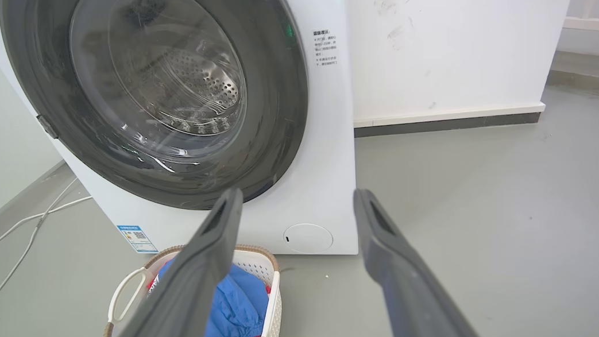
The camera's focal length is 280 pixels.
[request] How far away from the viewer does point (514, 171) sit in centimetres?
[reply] Somewhere near 86.4 cm.
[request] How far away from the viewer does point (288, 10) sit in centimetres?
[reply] Somewhere near 36.1 cm.
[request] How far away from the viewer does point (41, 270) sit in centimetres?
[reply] Somewhere near 84.0 cm.
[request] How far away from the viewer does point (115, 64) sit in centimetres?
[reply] Somewhere near 49.6 cm.
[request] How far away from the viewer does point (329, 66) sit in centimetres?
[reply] Somewhere near 41.7 cm.
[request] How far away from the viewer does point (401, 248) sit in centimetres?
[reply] Somewhere near 8.2 cm.
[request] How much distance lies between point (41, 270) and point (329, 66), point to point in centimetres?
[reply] Estimated: 106.6 cm.
